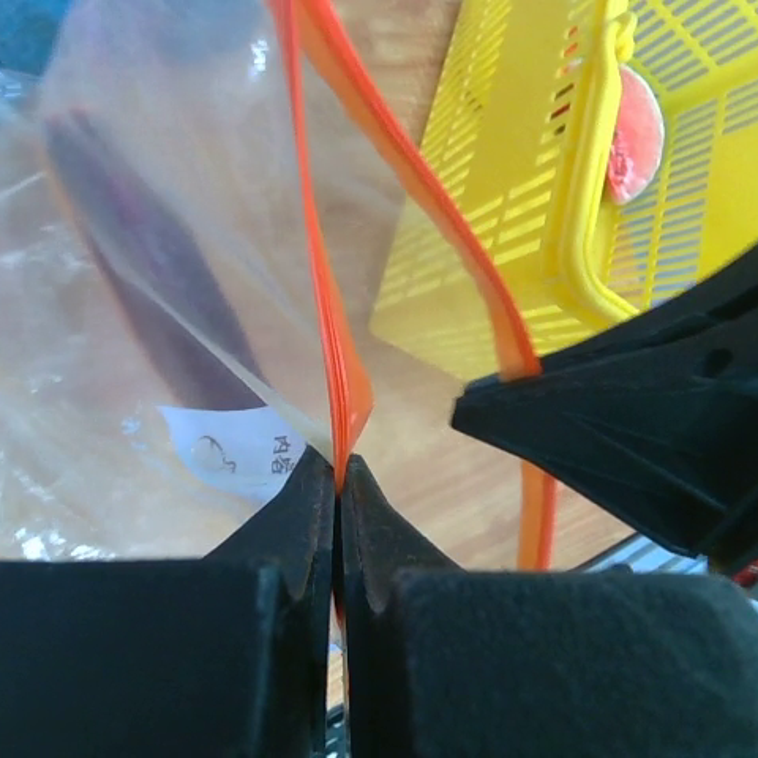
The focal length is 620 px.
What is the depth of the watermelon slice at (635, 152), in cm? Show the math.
True size ≈ 11.6 cm
Opposite edges: (629, 199), (645, 82)
Size in pixels = √((645 − 629)² + (199 − 82)²) = 118 px
Depth = focal length × true size / size in pixels = 620 × 11.6 / 118 = 60.9 cm
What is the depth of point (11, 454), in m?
0.348
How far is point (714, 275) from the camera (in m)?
0.159
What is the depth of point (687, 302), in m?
0.160
